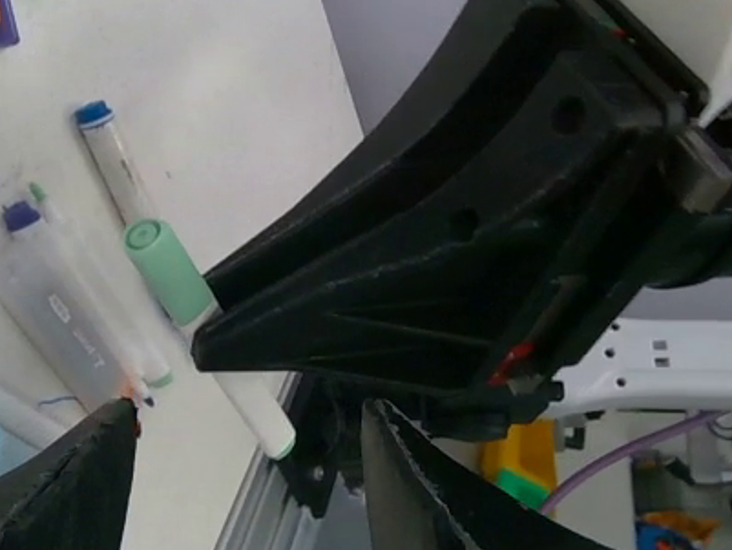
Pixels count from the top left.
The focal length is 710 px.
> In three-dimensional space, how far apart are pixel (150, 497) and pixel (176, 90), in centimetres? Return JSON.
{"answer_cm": 20.8}
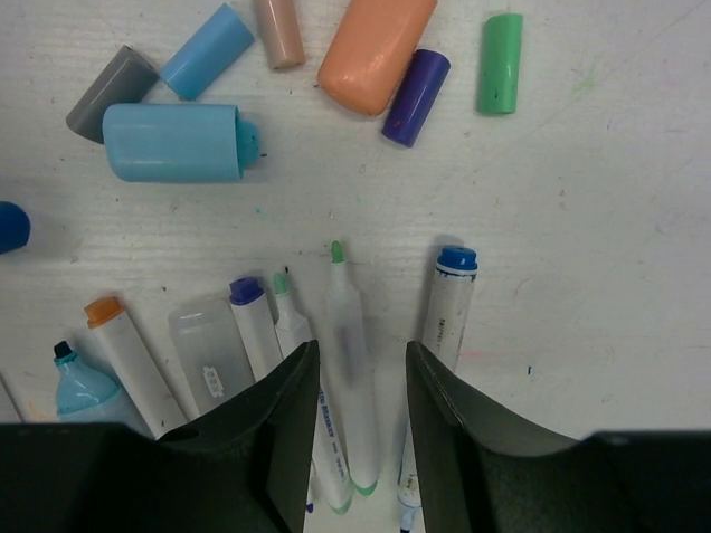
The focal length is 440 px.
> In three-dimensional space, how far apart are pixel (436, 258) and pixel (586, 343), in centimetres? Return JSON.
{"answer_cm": 8.0}
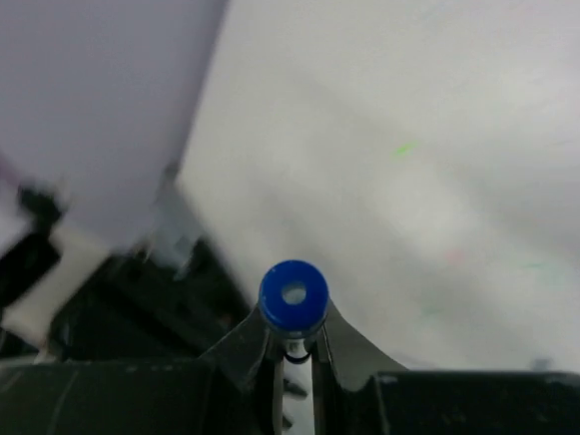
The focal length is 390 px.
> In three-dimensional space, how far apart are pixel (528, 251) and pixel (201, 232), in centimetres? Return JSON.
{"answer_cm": 43.1}
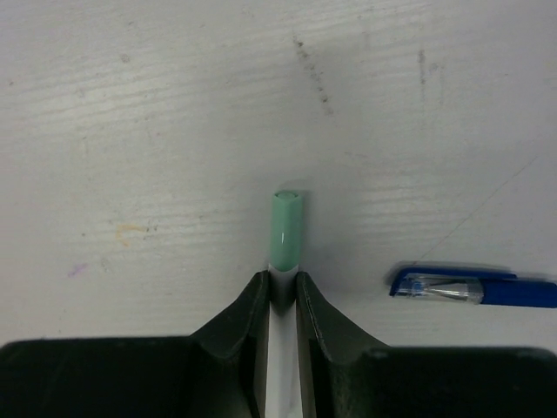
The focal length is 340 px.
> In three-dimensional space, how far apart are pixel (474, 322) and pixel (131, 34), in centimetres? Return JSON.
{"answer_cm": 18.3}
